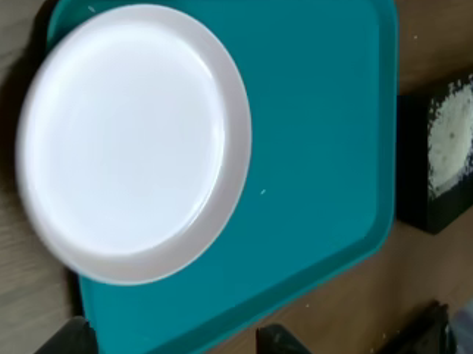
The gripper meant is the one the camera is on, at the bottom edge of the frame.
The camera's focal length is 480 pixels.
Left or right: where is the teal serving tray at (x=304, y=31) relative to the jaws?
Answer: right
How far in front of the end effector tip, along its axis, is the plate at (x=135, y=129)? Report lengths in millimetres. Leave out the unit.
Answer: 243
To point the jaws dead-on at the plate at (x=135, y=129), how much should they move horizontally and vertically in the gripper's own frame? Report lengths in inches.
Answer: left by 1.2; down by 1.9
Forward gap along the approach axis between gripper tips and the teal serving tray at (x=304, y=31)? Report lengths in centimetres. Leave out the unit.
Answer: 39.6
